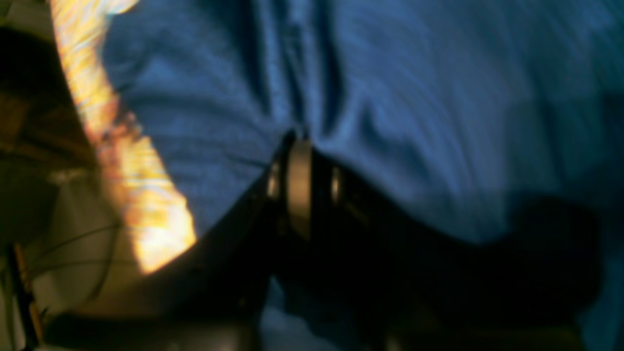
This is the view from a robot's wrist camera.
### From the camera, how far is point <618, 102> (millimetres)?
80 millimetres

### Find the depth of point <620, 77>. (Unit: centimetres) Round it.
8 centimetres

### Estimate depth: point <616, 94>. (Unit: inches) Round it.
3 inches

